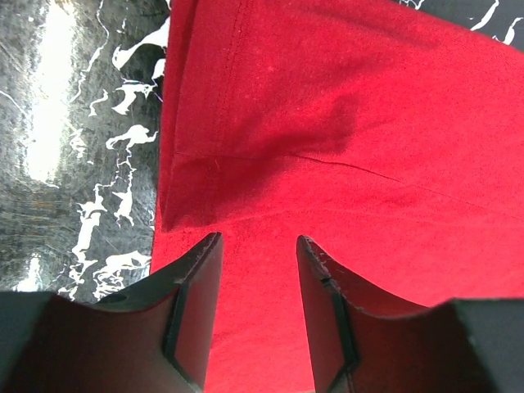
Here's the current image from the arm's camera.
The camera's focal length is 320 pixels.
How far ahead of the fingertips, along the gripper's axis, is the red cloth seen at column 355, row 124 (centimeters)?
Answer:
6.7
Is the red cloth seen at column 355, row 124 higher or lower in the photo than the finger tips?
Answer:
higher
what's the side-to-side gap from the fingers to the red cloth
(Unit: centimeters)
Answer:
right 5.4
